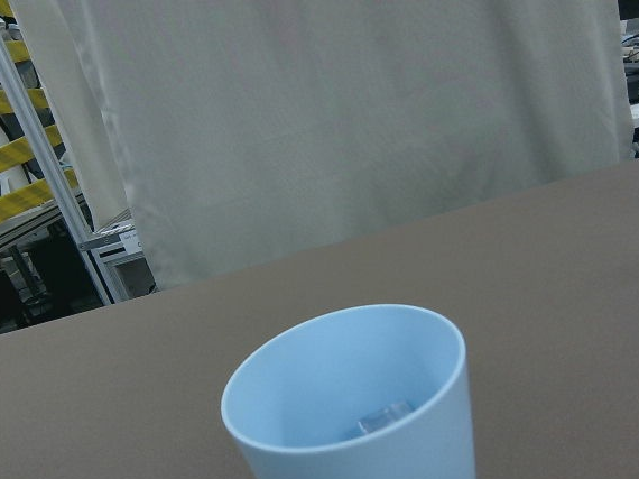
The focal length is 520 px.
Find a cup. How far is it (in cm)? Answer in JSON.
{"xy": [345, 412], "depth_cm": 20.4}
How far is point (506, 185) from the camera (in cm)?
107.8
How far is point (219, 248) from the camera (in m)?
1.111
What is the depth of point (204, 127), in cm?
103.9
